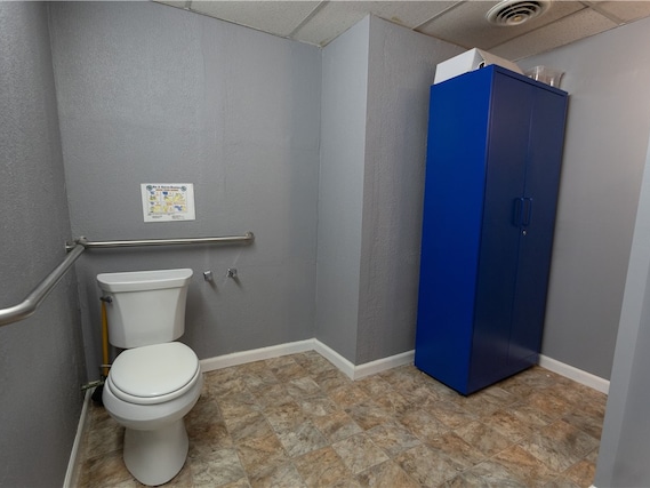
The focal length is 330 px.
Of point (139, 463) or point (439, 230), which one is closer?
point (139, 463)

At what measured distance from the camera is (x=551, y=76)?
2.20 metres

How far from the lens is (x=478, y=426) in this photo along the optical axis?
179cm

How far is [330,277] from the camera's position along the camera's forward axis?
7.88 feet

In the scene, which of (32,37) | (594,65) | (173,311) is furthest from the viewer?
(594,65)

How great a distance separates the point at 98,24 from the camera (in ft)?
5.57

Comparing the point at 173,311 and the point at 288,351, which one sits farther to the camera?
the point at 288,351

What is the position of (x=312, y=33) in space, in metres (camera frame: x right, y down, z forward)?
(-0.08, -1.34, 2.13)

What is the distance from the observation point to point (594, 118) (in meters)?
2.12

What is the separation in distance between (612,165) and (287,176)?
2014mm

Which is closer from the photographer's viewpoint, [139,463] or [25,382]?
[25,382]

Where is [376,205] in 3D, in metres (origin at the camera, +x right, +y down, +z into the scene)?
(0.32, -0.25, 2.11)

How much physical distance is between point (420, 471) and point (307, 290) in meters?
1.35

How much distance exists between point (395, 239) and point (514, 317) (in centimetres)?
92

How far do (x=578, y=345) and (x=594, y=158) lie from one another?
1.22m

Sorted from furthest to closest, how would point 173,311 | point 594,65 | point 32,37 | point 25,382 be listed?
point 594,65 → point 173,311 → point 32,37 → point 25,382

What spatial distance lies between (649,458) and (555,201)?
61.3 inches

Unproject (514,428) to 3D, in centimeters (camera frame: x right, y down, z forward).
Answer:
(100, 97, 179)

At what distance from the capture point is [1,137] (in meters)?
0.91

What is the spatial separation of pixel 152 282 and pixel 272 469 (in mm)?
1045

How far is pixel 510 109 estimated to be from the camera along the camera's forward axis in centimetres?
187

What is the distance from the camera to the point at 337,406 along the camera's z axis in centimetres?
194

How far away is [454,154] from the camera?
1.99 metres
